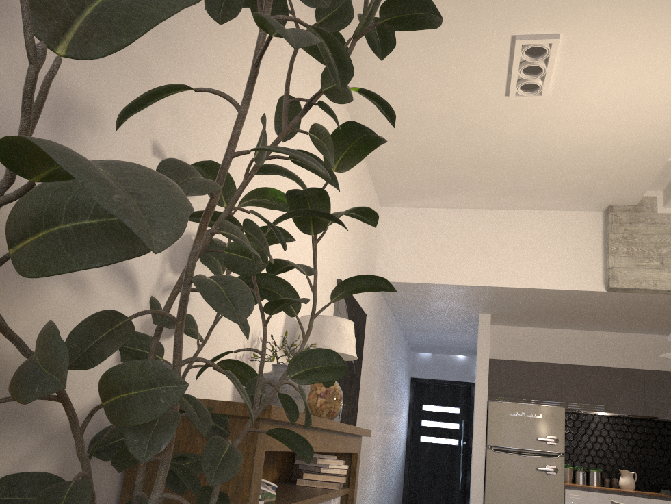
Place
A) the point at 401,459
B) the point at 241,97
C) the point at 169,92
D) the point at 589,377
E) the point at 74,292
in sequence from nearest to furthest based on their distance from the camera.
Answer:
the point at 169,92, the point at 74,292, the point at 241,97, the point at 589,377, the point at 401,459

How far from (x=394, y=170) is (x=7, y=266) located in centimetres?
453

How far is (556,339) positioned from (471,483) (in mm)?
2137

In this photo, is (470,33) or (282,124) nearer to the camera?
(282,124)

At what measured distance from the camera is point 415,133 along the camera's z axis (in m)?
4.96

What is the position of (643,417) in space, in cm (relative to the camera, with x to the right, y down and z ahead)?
(360, 193, 694)

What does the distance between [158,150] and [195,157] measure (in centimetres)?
26

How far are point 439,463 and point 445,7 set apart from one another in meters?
8.21

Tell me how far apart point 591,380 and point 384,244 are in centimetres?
298

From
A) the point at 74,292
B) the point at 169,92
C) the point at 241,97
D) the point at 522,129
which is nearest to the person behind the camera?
the point at 169,92

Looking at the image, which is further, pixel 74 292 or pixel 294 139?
pixel 294 139

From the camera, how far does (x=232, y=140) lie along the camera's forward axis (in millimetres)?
1028

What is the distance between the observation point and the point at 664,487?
674cm

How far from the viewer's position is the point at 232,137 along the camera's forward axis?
40.4 inches

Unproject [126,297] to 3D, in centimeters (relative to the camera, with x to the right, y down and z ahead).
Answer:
(-63, 14, 182)

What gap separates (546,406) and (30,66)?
6.87 meters

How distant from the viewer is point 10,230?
0.69 m

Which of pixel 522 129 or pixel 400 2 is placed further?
pixel 522 129

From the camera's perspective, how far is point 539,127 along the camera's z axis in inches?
184

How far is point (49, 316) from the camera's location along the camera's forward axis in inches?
58.7

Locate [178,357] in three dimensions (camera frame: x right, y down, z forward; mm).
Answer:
(-275, 186, 1057)

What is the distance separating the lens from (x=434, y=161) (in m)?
5.38

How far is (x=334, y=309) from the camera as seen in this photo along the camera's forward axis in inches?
177
